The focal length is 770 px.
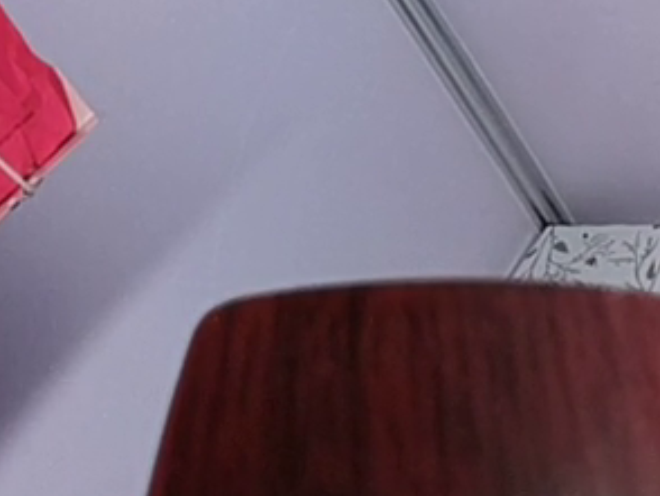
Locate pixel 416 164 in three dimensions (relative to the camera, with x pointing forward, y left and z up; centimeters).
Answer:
(86.1, -9.8, 9.4)

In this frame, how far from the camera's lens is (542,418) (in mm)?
63

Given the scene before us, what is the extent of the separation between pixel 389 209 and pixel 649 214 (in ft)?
1.031

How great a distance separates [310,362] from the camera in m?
0.070

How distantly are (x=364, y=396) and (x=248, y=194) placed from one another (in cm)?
68.6

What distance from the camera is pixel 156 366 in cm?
69.0

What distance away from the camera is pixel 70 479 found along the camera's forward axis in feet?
2.103

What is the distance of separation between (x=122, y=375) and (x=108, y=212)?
0.478ft

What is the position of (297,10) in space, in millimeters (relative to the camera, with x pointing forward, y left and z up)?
(773, 38, 246)

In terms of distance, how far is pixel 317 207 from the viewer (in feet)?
2.591

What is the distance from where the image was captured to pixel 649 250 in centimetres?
77.4

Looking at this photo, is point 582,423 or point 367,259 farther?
point 367,259

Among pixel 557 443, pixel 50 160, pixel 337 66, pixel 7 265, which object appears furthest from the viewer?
pixel 337 66

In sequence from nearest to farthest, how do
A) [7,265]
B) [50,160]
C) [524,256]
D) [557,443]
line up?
[557,443]
[50,160]
[7,265]
[524,256]

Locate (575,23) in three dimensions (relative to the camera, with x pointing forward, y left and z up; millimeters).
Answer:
(727, -248, 229)

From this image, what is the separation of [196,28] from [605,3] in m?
0.399

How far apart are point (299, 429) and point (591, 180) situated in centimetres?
87.9

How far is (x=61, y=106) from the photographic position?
1.127 feet

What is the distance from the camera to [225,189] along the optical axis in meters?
0.731

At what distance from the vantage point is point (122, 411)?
0.670 metres

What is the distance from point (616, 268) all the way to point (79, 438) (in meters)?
0.568

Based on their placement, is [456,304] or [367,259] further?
[367,259]

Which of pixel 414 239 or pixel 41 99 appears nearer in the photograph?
pixel 41 99
